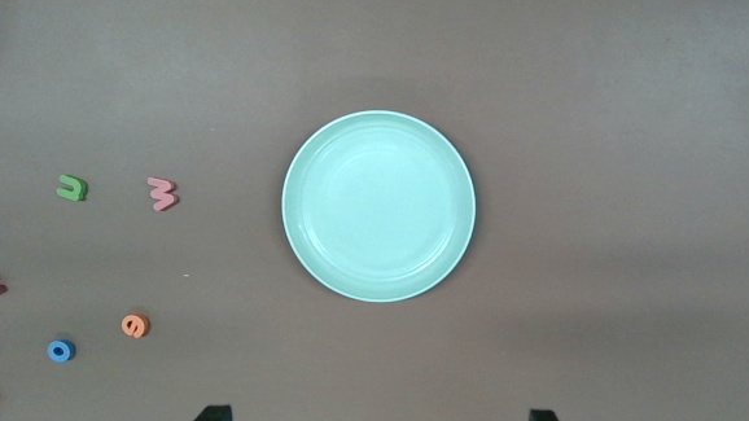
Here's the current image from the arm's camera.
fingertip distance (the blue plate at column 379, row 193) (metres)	0.38
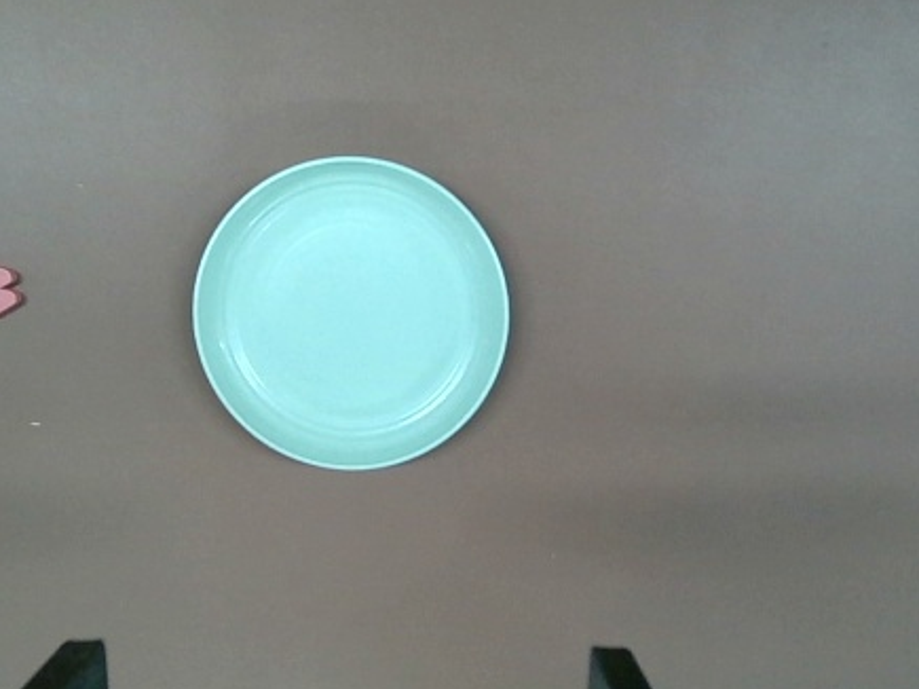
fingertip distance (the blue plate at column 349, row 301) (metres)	0.38
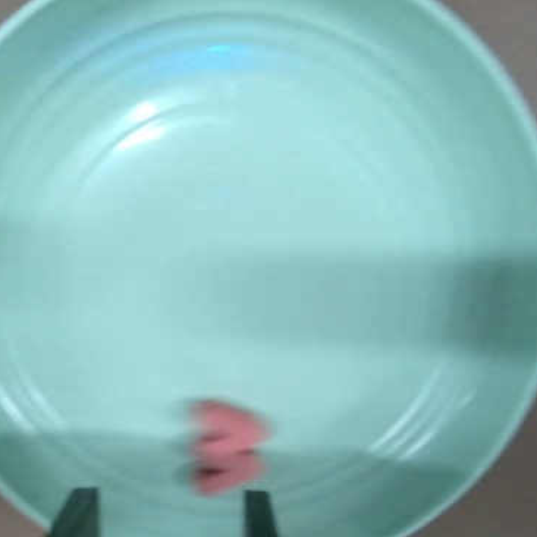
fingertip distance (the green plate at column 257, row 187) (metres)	0.11
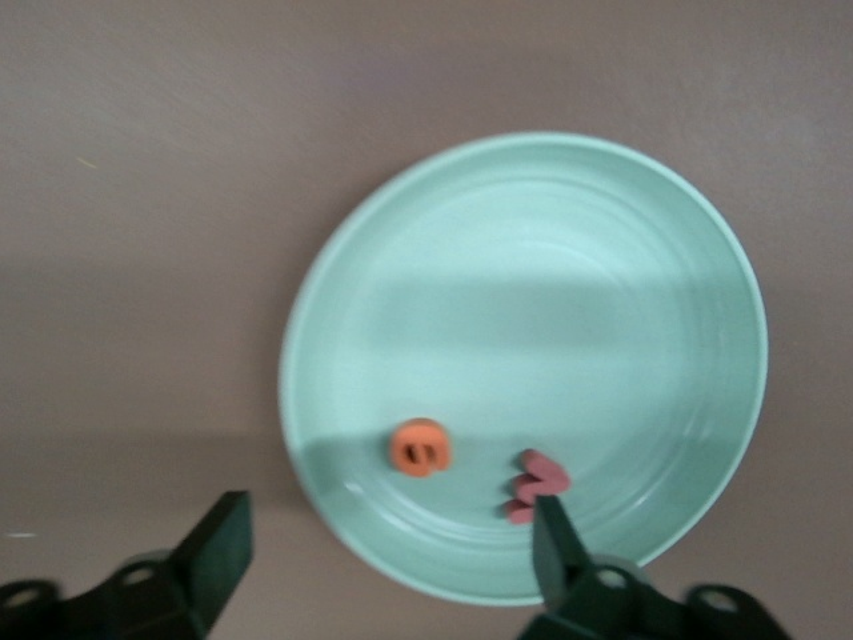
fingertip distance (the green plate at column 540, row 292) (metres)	0.11
